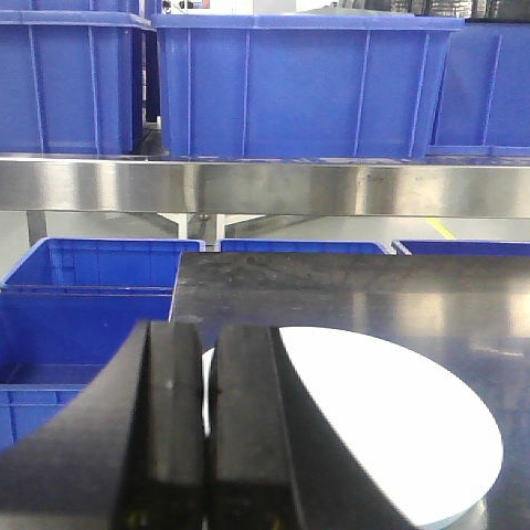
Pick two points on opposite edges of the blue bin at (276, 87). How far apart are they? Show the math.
Actual size ~ 32.5 cm
Endpoints: (161, 87), (438, 87)
Size in the image = 438 - 161 = 277 px
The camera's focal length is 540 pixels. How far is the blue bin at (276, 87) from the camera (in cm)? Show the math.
Distance from the camera = focal length * actual size / size in the image = 540 * 32.5 / 277 = 63.4 cm
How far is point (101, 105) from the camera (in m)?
0.636
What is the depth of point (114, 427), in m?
0.076
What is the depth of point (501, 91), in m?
0.730
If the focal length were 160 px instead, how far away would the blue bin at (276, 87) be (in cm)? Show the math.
Distance from the camera = focal length * actual size / size in the image = 160 * 32.5 / 277 = 18.8 cm
